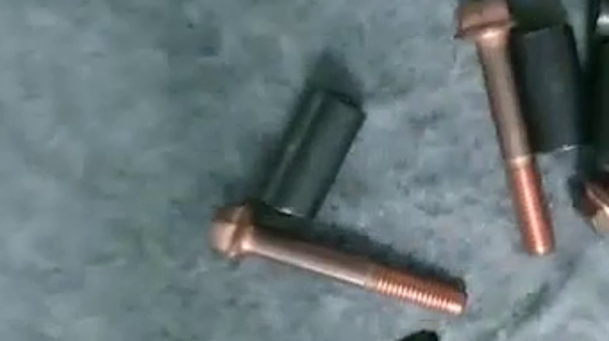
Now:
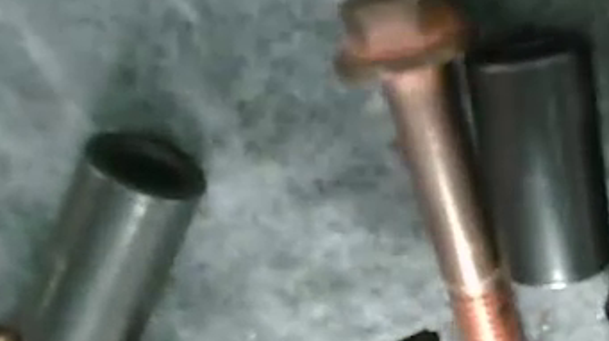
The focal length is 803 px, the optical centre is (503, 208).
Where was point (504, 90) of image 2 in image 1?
[534, 45]
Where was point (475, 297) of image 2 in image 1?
[520, 166]
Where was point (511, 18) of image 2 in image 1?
[527, 25]
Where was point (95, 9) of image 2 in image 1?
[316, 26]
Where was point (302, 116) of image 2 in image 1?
[417, 79]
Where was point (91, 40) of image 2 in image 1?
[312, 41]
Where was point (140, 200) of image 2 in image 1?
[339, 112]
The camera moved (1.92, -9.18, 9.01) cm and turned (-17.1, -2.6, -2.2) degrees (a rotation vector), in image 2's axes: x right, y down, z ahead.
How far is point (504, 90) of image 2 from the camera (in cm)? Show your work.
Match in image 1: (534, 45)
Lens distortion: small
Without the rotation = (534, 45) rotated by (17.1, 2.6, 2.2) degrees = (589, -228)
Disparity in y = -228 − 90 = -318 px
Pixels from centre = -228 − 208 = -436 px
Depth = (focal length × move down − pixels from centre × move ahead) / disparity = (803 × (-9.18) − (-436) × 9.01) / (-318) = (-7371.54 − (-3928.36)) / (-318) = -3443.18 / (-318) = 10.8 cm
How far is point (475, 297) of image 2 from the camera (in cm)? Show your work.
Match in image 1: (520, 166)
Lens distortion: small
Without the rotation = (520, 166) rotated by (17.1, 2.6, 2.2) degrees = (566, -85)
Disparity in y = -85 − 297 = -382 px
Pixels from centre = -85 − 208 = -293 px
Depth = (focal length × move down − pixels from centre × move ahead) / disparity = (803 × (-9.18) − (-293) × 9.01) / (-382) = (-7371.54 − (-2639.93)) / (-382) = -4731.61 / (-382) = 12.4 cm
